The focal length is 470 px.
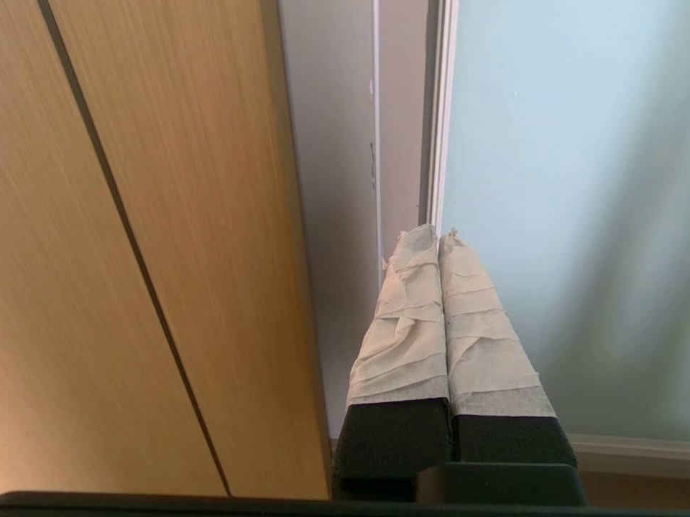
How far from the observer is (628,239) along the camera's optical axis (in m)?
0.54

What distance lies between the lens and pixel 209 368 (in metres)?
0.59

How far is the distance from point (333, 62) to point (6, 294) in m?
0.43

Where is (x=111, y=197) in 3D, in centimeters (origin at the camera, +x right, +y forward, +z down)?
(-21.4, 45.6, -5.6)

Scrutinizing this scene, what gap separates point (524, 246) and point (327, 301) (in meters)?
0.27

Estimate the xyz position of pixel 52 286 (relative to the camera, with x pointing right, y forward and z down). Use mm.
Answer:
(-313, 534, 30)

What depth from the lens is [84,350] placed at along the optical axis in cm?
59.4

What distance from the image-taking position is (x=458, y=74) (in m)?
0.47

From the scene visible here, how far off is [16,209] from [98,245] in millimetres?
76

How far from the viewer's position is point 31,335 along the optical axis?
585 mm

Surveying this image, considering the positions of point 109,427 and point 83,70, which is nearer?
point 83,70

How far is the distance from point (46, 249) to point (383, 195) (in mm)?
356

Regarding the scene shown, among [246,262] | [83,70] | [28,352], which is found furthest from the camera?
[28,352]

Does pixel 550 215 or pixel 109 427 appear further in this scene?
pixel 109 427

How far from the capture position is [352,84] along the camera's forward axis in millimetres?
469

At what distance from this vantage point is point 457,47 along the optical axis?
0.45 metres

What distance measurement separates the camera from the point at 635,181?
497 millimetres

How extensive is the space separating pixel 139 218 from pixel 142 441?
1.262 ft

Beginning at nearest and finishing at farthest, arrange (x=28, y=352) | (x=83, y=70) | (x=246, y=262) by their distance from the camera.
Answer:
(x=83, y=70) → (x=246, y=262) → (x=28, y=352)

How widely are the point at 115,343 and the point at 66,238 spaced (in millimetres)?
150

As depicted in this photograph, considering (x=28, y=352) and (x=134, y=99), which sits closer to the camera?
(x=134, y=99)

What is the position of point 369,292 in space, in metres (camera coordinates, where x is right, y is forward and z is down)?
(0.034, 0.620, 0.045)

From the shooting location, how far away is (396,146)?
51.4 cm
